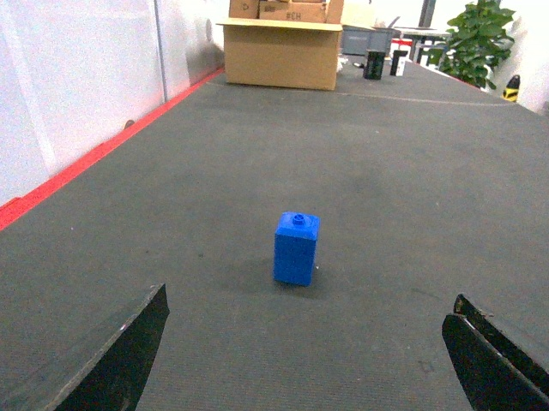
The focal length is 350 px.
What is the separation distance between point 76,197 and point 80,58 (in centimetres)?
33.7

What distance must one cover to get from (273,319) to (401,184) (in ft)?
1.401

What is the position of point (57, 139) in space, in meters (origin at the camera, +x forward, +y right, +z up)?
(0.660, -0.429, 0.141)

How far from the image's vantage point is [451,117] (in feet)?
3.754

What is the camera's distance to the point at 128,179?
2.084 ft

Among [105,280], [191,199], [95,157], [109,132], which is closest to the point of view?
[105,280]

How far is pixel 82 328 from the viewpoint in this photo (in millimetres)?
341

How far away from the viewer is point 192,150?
2.547 ft

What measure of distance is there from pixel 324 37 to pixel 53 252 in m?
1.237

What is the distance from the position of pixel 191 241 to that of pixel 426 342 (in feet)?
1.031

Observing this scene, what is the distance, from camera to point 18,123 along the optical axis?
22.48 inches

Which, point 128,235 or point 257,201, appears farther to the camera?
point 257,201

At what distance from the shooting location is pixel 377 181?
67.4 cm

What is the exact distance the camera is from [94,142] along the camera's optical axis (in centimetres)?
78.3

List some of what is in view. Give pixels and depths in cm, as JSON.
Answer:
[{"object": "blue block", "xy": [296, 248], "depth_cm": 38.2}]

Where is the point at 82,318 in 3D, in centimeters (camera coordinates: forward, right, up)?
(35.2, -20.2, -11.0)

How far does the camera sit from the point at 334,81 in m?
1.403

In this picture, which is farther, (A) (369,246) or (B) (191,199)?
(B) (191,199)
